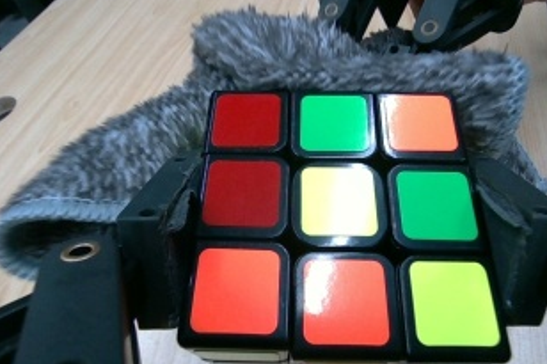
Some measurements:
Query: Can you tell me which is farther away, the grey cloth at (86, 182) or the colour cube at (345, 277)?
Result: grey cloth
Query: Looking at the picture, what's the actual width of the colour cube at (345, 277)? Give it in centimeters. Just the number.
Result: 6.2
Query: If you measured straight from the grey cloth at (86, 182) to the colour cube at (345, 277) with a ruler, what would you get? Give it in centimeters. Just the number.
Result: 8.4
